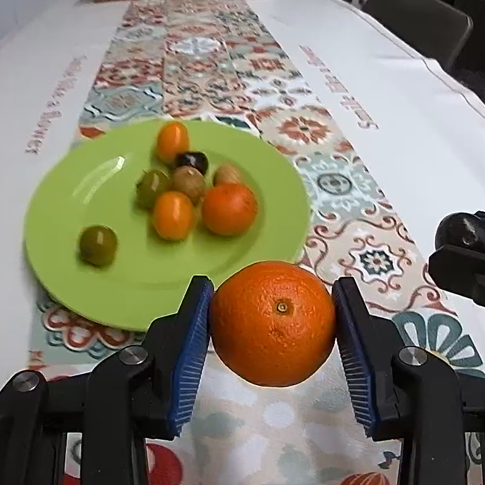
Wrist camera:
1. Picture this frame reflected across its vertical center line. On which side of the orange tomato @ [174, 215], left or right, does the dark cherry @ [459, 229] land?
left
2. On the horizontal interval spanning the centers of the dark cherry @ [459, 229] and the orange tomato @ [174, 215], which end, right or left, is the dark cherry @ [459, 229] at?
right
